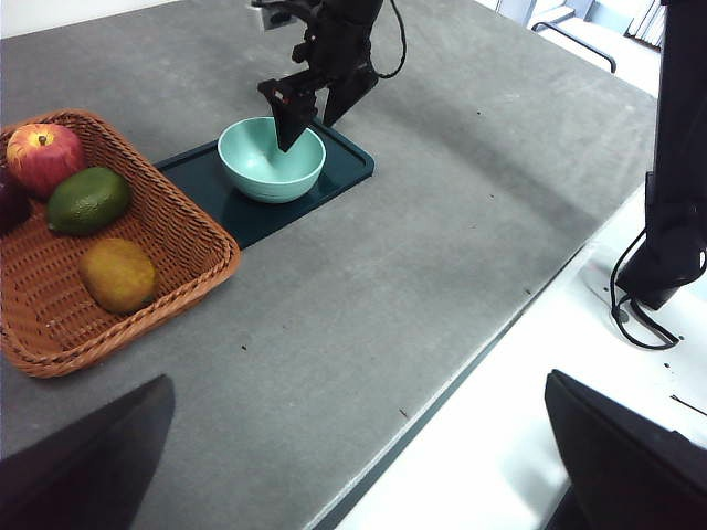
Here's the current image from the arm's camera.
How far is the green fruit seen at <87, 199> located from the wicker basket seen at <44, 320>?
About 119mm.
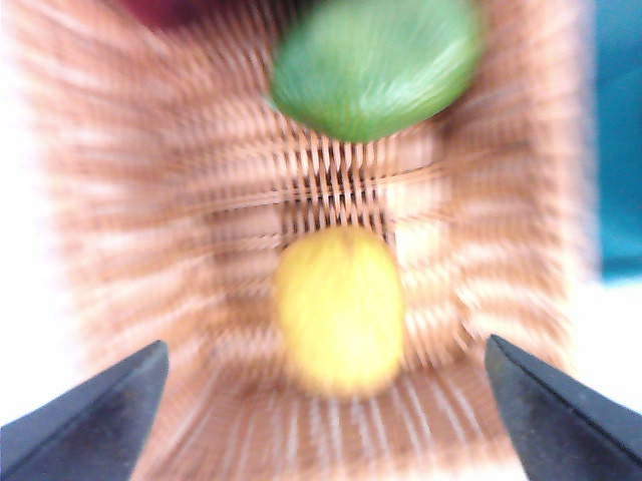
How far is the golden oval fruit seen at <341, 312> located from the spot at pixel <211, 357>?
About 86mm.
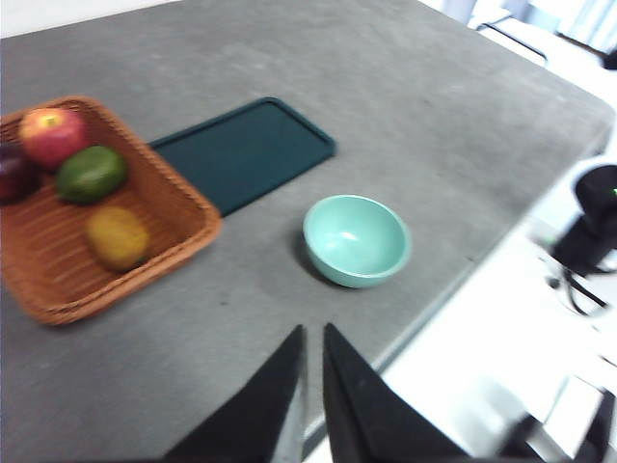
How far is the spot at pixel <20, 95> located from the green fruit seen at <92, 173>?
About 273mm.
